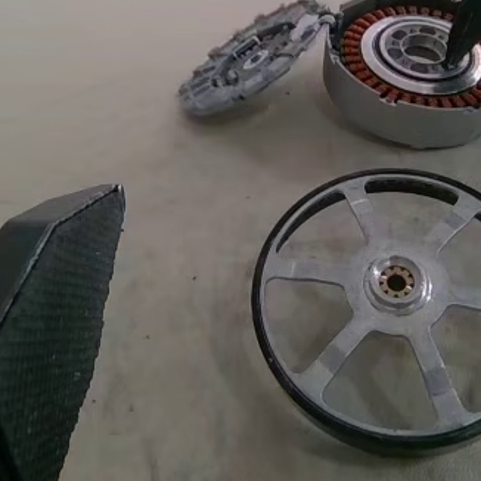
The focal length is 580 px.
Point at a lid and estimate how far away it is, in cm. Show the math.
Position in the image: (255, 65)
Edges: (189, 115), (316, 0)
Size in pixels = √((316 − 189)² + (115 − 0)²) = 171 px
True size ≈ 8.6 cm
Depth = focal length × true size ÷ size in pixels = 580 × 8.6 ÷ 171 = 29.2 cm
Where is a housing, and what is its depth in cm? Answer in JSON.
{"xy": [416, 81], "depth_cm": 26.6}
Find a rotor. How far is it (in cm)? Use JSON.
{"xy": [400, 307], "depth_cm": 17.4}
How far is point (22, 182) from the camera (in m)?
0.269
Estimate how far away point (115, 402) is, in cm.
18.1
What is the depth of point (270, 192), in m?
0.251
